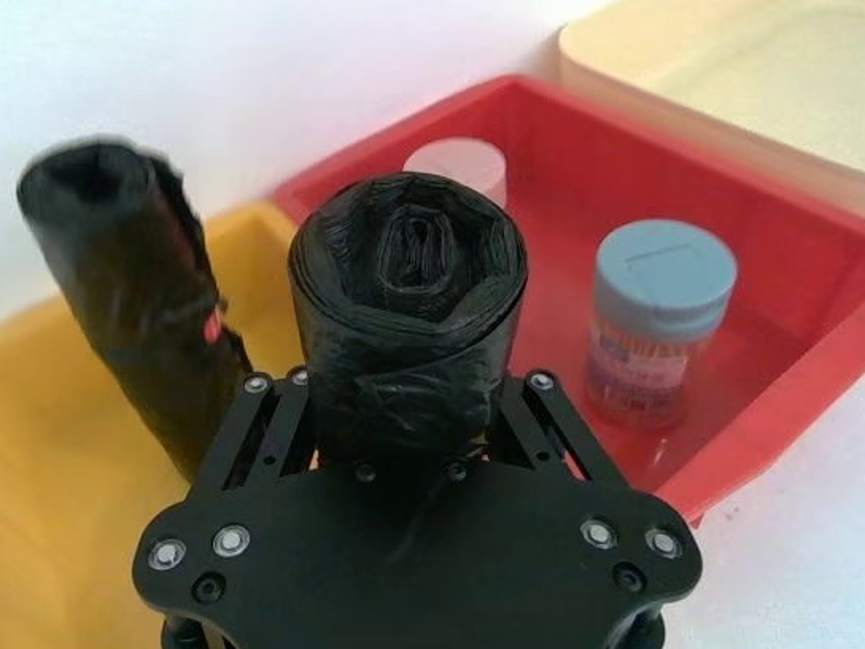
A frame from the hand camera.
The grey-blue-lidded jar at (665, 279): how long? Use m. Reply in plain English.
Answer:
The estimated length of the grey-blue-lidded jar at (665, 279) is 0.090 meters.
Need the closer of the garbage bag at (113, 223) and the grey-blue-lidded jar at (665, 279) to the camera. Reply in plain English.
Answer:
From the camera's viewpoint, the closer of the garbage bag at (113, 223) and the grey-blue-lidded jar at (665, 279) is the garbage bag.
